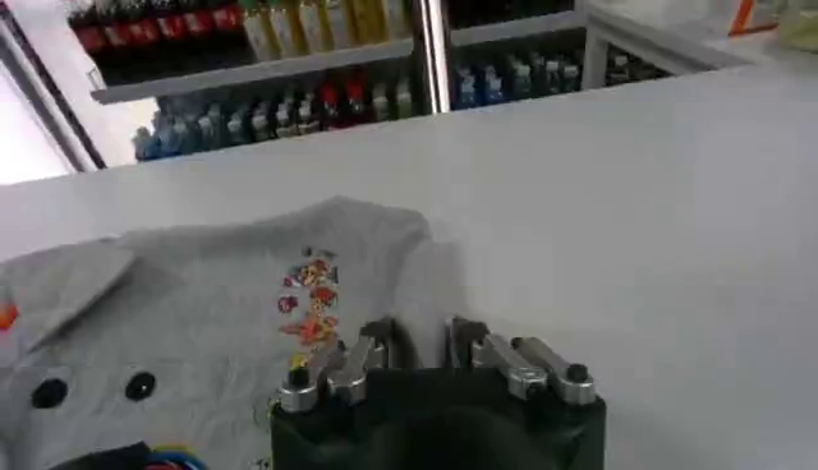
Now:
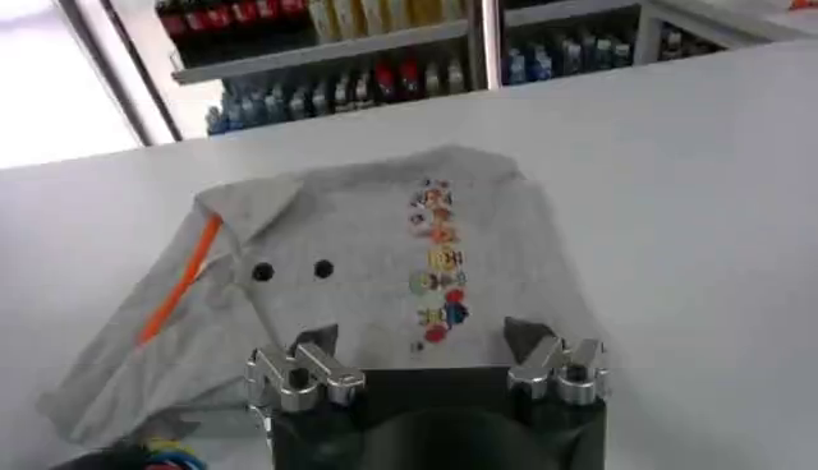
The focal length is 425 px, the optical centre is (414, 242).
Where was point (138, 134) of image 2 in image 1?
[67, 156]
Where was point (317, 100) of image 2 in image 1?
[257, 121]
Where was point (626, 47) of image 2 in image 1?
[575, 69]
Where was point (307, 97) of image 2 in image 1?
[246, 118]
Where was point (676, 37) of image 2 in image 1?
[623, 60]
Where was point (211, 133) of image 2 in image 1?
[139, 158]
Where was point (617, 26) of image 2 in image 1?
[566, 46]
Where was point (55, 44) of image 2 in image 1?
out of view
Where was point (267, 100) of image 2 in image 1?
[202, 121]
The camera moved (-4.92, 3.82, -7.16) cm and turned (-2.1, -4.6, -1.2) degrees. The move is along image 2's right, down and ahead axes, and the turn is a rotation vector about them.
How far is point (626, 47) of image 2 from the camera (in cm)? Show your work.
Match in image 1: (575, 69)
Lens distortion: small
Corrected for the turn = (575, 69) rotated by (2.1, 4.6, 1.2) degrees = (622, 48)
Disparity in x = 622 - 626 = -4 px, too small to triangulate
Depth by eye: about 121.0 cm
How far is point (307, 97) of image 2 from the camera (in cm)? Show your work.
Match in image 1: (246, 118)
Lens distortion: small
Corrected for the turn = (246, 118) rotated by (2.1, 4.6, 1.2) degrees = (285, 102)
Disparity in x = 285 - 307 = -22 px
Pixels from centre = 285 - 414 = -129 px
Depth = (focal length * move right - pixels from centre * move ahead) / disparity = (425 * (-4.92) - (-129) * (-7.16)) / (-22) = (-2091 - 923.64) / (-22) = -3014.64 / (-22) = 137.0 cm
